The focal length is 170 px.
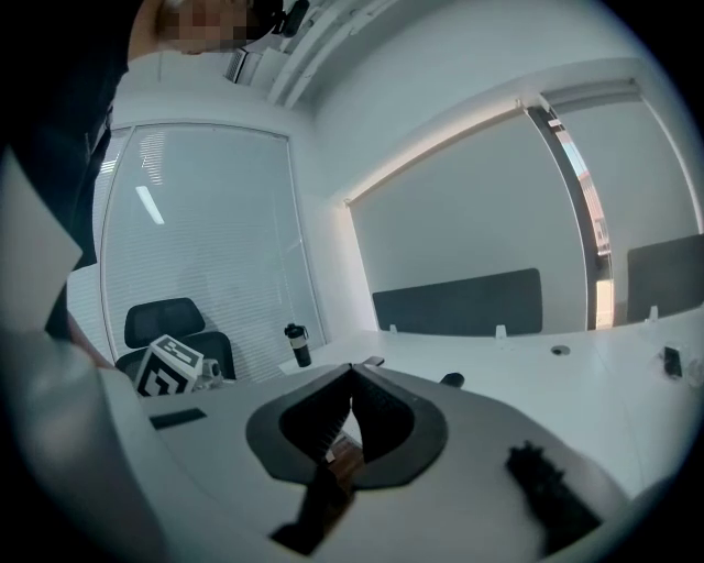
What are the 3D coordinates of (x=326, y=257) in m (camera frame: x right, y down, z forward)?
(-0.193, -0.159, 1.137)

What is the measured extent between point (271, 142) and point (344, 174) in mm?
667

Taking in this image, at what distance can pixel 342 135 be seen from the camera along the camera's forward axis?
102.9 centimetres

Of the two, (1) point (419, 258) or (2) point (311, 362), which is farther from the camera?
(1) point (419, 258)

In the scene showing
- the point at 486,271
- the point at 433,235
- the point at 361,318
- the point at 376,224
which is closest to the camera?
the point at 486,271

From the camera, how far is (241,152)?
0.848 m

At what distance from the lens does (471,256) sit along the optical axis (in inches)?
27.85

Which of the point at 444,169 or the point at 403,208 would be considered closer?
the point at 444,169

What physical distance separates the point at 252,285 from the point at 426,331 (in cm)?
94.6

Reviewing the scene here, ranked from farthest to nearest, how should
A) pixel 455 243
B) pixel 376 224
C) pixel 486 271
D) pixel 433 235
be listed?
pixel 376 224, pixel 433 235, pixel 455 243, pixel 486 271

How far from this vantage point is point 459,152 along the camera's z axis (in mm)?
641

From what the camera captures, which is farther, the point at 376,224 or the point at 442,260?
the point at 376,224

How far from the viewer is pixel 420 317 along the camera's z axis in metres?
0.773

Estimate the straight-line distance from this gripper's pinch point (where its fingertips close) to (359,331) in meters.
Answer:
1.037

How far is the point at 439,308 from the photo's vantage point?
0.693m

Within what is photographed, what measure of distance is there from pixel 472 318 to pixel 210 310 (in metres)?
1.209

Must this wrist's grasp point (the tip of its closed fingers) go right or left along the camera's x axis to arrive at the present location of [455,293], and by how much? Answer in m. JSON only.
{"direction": "right", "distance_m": 0.432}

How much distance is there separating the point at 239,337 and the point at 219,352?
13.7 centimetres

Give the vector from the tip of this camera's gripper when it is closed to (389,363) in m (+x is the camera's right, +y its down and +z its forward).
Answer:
(0.149, 0.274, 0.500)

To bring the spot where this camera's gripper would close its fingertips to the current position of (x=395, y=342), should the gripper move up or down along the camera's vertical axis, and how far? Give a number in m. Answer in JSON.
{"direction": "down", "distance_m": 0.257}

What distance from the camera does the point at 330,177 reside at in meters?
1.186

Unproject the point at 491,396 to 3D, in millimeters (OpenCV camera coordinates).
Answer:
(336, 284, 286)

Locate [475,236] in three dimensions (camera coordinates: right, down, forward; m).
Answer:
(0.584, -0.210, 0.678)

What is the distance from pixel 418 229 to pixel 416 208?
12.4cm

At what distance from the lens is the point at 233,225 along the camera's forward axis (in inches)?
31.57

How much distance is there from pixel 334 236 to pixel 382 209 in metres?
0.395

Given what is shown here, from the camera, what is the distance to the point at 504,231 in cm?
57.8
